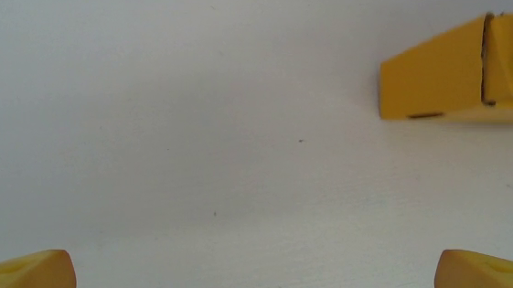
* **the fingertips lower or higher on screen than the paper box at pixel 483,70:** lower
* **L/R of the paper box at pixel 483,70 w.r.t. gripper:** right
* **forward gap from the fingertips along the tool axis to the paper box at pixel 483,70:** 8.0 cm
